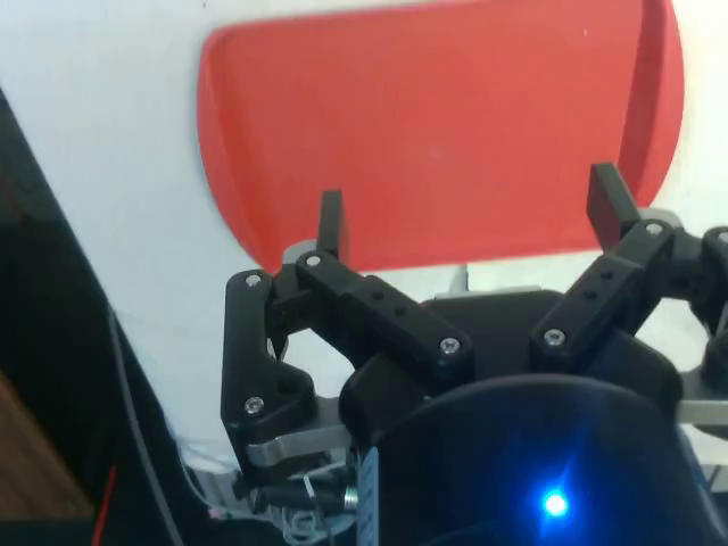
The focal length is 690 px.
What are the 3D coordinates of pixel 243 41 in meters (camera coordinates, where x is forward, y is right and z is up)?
(0.533, -0.094, 0.187)

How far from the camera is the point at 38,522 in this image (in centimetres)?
140.5

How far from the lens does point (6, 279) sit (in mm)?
1823

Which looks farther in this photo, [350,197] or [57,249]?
[57,249]

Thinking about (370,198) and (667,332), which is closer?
(370,198)

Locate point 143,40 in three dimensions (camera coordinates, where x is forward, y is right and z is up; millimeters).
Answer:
(539, -172, 189)

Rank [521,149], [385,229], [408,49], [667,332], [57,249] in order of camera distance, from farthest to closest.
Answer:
[57,249], [667,332], [385,229], [521,149], [408,49]

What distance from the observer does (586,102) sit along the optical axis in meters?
0.58

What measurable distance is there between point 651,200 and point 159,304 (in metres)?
0.50

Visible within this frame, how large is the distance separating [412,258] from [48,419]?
60.62 inches

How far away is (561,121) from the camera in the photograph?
0.59 meters

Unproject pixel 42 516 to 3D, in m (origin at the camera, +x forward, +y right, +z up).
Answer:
(1.381, -0.640, -0.459)

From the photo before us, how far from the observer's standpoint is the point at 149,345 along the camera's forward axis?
30.99 inches

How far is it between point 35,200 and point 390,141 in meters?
1.50

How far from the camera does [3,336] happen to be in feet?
6.06

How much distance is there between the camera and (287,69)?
54.9cm

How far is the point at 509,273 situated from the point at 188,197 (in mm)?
329

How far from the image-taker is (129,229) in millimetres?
669

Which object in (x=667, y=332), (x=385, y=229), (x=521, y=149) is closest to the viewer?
(x=521, y=149)

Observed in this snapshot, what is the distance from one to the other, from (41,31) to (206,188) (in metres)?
0.18

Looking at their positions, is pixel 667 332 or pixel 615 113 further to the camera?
pixel 667 332

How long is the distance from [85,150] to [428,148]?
29.8cm

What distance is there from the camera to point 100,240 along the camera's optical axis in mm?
678
